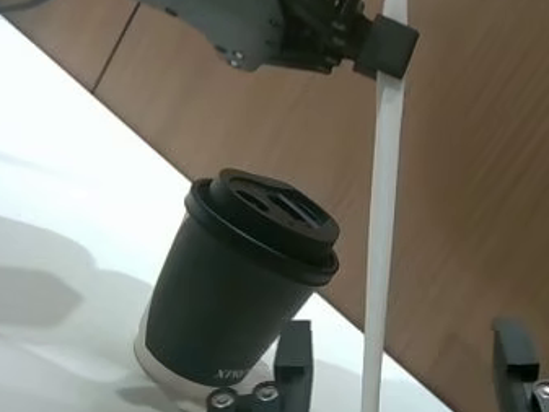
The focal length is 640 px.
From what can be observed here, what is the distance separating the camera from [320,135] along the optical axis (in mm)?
579

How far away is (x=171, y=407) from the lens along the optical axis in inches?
13.01

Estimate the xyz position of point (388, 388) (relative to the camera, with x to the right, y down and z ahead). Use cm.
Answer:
(8.6, 13.7, 47.4)

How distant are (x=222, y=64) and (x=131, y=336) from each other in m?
0.352

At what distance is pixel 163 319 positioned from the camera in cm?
33.5

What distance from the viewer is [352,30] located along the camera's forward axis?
0.750 ft

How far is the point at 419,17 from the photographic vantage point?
1.740 ft

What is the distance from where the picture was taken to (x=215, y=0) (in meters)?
0.234

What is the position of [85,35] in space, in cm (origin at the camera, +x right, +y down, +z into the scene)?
(-21.3, -19.6, 76.4)

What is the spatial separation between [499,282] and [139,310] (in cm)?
26.8

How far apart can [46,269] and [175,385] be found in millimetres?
108

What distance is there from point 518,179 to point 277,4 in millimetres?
322

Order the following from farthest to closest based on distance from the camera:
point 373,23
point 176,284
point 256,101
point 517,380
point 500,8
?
point 256,101, point 500,8, point 176,284, point 373,23, point 517,380

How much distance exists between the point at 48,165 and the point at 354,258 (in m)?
0.256

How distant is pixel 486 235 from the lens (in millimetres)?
489

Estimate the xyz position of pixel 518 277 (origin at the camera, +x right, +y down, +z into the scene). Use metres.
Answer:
(0.187, 0.055, 0.473)

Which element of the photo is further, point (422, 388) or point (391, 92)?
point (422, 388)

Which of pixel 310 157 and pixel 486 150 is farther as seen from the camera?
pixel 310 157

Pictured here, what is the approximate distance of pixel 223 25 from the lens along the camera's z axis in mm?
251

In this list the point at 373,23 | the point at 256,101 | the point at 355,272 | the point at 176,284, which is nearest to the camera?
the point at 373,23

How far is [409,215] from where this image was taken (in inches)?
20.73

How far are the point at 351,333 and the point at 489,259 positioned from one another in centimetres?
13.0

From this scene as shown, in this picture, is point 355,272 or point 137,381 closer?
point 137,381
